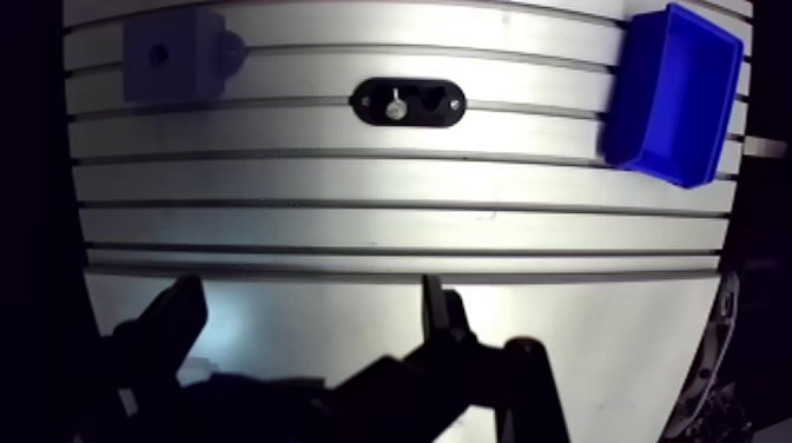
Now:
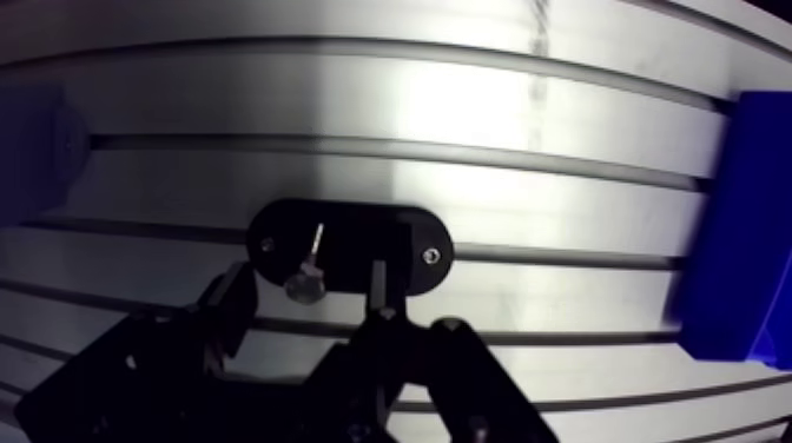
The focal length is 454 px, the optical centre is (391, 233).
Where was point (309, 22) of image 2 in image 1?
out of view
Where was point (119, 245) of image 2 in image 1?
[262, 113]
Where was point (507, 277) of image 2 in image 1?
[498, 120]
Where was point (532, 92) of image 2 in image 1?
[503, 19]
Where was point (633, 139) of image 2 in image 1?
[564, 43]
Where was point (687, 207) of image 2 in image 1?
[604, 83]
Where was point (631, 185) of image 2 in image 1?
[565, 69]
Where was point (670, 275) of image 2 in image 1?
[598, 124]
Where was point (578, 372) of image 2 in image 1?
[547, 184]
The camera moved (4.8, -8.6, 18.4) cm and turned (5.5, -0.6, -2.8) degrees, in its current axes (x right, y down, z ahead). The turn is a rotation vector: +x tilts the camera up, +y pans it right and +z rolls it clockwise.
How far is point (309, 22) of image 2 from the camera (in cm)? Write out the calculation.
In image 1: out of view, so can't triangulate
Depth by eye ~ 20.2 cm
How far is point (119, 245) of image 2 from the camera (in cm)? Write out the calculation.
In image 1: (262, 113)
Lens distortion: too large to triangulate
Depth by eye ~ 23.2 cm
